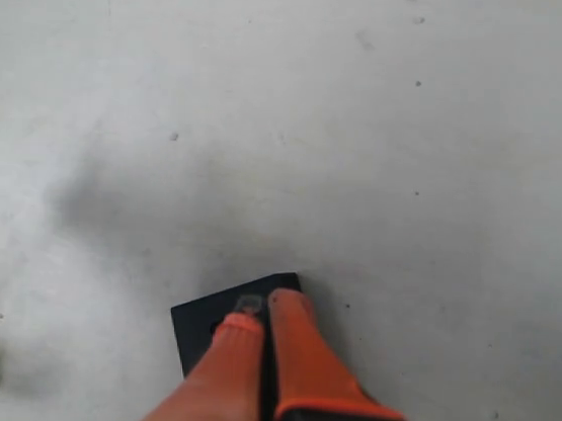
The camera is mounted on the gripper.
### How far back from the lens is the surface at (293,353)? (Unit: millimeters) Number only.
90

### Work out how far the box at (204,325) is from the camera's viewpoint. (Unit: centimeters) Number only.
20.7

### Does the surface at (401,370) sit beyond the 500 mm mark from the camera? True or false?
False.

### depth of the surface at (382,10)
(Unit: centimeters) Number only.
21.4

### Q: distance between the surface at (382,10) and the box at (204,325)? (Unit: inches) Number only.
6.0

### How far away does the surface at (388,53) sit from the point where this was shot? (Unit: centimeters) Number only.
21.1

